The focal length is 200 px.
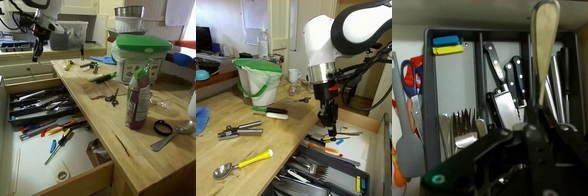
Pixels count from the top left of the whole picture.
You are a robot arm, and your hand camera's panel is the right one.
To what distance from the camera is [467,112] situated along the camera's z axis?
0.441 m

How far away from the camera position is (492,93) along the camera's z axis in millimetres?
448

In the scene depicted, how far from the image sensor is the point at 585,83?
0.457m

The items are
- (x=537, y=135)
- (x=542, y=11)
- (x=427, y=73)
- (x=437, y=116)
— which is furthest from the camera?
(x=437, y=116)

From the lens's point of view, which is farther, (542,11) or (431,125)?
(431,125)

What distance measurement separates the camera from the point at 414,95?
17.10 inches

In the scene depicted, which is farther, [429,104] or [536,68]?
[429,104]

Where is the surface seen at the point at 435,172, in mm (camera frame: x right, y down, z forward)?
(-24, 33, 89)

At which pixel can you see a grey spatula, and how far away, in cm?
[408,147], 42.5 cm

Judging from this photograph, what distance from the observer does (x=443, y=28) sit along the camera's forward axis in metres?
0.407

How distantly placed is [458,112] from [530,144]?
13.89 inches

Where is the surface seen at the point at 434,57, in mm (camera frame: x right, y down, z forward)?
(-120, -87, 435)

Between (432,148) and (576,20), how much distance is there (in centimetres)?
41.3

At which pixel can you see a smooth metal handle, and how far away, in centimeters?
(545, 33), 15.0 centimeters

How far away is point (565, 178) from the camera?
0.086m

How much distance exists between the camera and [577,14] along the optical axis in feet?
1.316

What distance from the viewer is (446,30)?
1.350ft

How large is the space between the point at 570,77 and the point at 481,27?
0.239 m

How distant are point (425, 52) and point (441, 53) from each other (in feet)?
0.141
